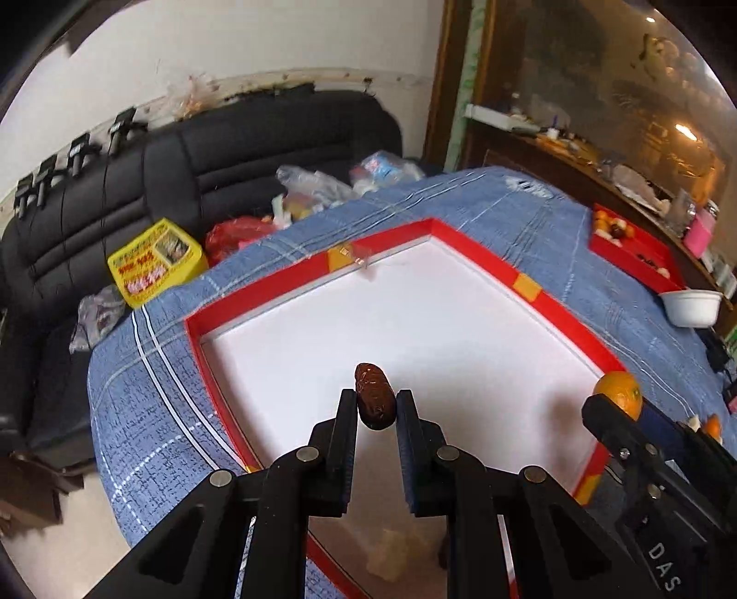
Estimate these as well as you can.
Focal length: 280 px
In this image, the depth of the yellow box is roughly twenty-two inches.
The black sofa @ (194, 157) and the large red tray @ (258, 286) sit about thirty-five inches from each other.
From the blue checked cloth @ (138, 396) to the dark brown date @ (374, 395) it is six inches.
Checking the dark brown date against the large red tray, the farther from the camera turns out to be the large red tray.
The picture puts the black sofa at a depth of twenty-seven inches.
